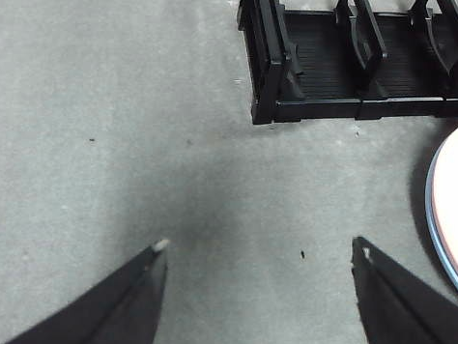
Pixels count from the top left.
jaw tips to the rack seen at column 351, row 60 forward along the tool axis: 0.308m
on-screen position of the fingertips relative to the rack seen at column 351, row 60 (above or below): below
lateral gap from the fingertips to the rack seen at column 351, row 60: right 0.084m
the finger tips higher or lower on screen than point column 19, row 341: higher
